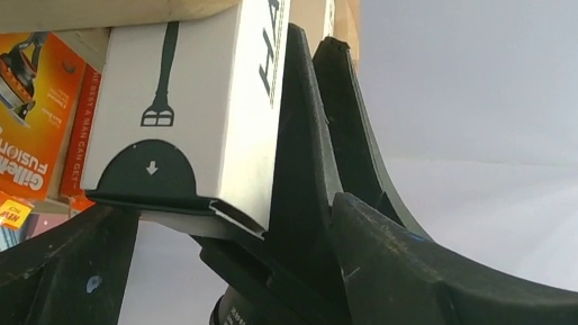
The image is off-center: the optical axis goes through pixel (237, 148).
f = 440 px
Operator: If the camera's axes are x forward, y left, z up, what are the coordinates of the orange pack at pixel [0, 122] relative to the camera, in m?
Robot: [0.316, 0.171, 0.019]
